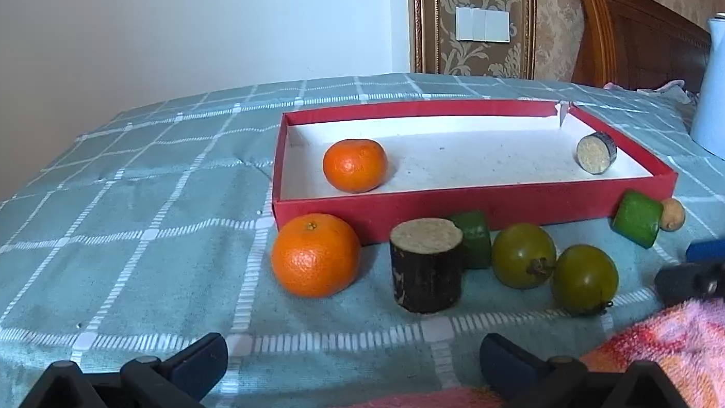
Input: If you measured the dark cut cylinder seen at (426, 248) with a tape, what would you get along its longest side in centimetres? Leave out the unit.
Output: 4.5
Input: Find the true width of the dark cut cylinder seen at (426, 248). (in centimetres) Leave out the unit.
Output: 3.2
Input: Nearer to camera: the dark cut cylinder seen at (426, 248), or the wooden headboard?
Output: dark cut cylinder
